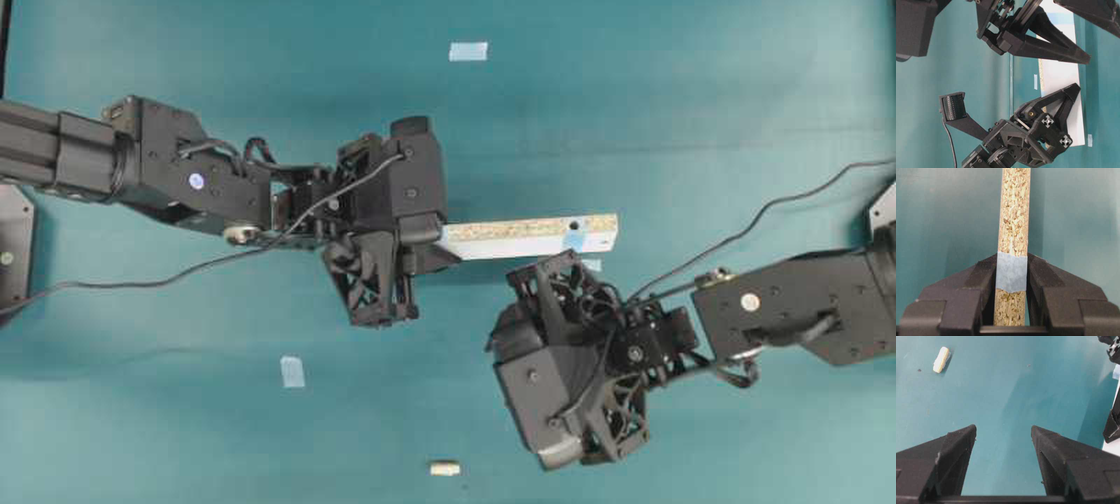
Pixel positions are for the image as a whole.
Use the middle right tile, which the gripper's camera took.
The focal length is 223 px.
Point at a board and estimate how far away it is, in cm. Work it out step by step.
Position in the image: (1014, 214)
Edge pixels: (998, 246), (1027, 247)
Size in pixels = √((1027 - 998)² + (247 - 246)²) = 29 px
True size ≈ 1.4 cm
Depth = focal length × true size / size in pixels = 223 × 1.4 / 29 = 10.8 cm
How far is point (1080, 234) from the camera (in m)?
0.138
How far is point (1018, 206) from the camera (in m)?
0.112
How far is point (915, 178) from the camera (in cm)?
13.7
